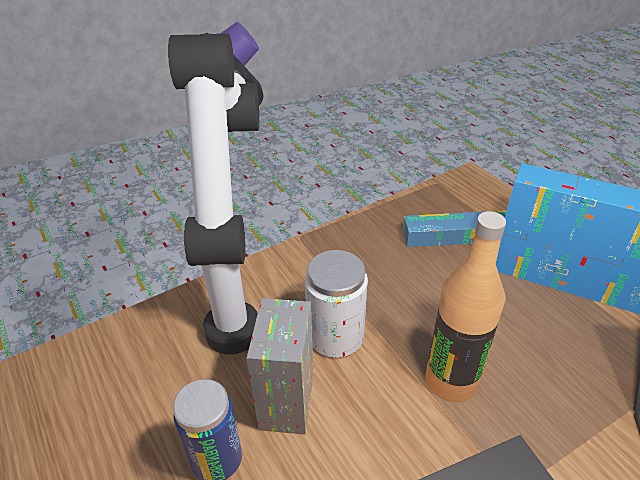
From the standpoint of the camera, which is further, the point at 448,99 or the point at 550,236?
the point at 448,99

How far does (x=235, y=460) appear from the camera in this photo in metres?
0.674

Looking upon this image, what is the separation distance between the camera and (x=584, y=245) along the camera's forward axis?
33.34 inches

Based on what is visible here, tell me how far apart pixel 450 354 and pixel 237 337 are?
0.313m

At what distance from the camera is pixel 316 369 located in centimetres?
80.8

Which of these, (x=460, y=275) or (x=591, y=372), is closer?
(x=460, y=275)

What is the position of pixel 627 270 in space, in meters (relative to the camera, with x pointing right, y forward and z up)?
(0.478, 0.840, -0.047)

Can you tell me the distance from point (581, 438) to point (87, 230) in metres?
2.244

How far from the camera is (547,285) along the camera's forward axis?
925 millimetres

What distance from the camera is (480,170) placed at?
3.917 ft

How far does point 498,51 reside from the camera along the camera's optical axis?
383.9cm

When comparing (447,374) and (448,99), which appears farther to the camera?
(448,99)

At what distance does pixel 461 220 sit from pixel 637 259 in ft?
0.964

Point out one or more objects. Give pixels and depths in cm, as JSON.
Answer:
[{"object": "box", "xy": [282, 365], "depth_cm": 62.9}]

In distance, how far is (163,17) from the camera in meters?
2.738

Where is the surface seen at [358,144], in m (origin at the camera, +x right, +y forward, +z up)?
(0.211, 2.966, 0.524)

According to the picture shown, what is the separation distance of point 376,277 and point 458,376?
0.885 feet

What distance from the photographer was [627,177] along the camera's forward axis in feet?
8.852
